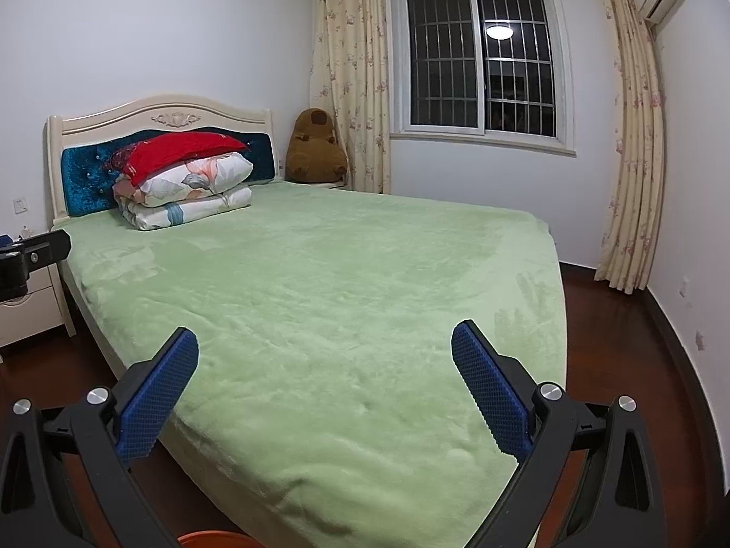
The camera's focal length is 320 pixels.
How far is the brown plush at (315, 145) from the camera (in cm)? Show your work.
True size ~ 45.3 cm
Opposite edges: (288, 145), (339, 145)
Size in pixels = 339 - 288 = 51 px
Depth = focal length * true size / size in pixels = 320 * 45.3 / 51 = 284.2 cm
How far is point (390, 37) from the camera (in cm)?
232.6
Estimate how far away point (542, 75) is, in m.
1.856
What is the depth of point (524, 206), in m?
2.047
